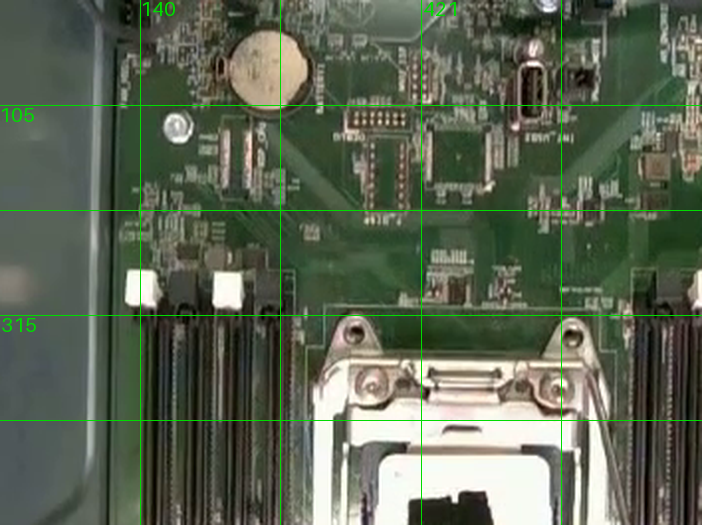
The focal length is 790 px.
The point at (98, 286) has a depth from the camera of 20.2 cm.
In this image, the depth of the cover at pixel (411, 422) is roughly 19.7 cm.
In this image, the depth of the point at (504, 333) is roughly 20.2 cm.
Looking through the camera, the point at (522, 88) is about 18.8 cm away.
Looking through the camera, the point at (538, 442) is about 19.6 cm away.
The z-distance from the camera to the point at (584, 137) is 19.8 cm.
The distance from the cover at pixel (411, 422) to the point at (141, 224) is 8.5 cm.
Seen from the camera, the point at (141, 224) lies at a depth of 20.6 cm.
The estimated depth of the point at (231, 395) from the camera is 20.4 cm.
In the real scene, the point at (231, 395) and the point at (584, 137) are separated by 11.1 cm, point to point.
